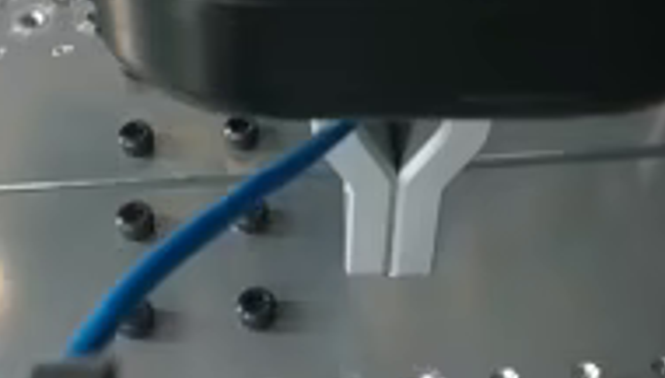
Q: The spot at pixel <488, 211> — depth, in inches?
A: approx. 11.5 in
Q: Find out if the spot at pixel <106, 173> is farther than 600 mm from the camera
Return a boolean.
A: false
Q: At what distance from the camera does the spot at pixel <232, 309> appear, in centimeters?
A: approx. 26.7 cm
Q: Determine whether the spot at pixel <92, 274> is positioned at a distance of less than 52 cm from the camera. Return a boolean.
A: true
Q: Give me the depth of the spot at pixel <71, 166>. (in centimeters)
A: approx. 29.5 cm
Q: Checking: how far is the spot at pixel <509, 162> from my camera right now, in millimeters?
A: approx. 303 mm
